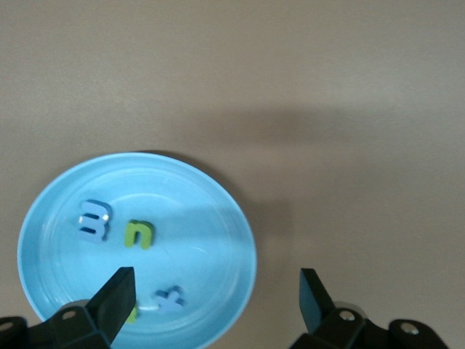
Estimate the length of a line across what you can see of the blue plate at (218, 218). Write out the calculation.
True span ≈ 19.7 cm
Edge pixels: (17, 250), (256, 250)
Span in pixels = 256 - 17 = 239 px
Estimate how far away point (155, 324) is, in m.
0.275
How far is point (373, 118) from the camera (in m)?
0.259
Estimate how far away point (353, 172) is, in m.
0.268
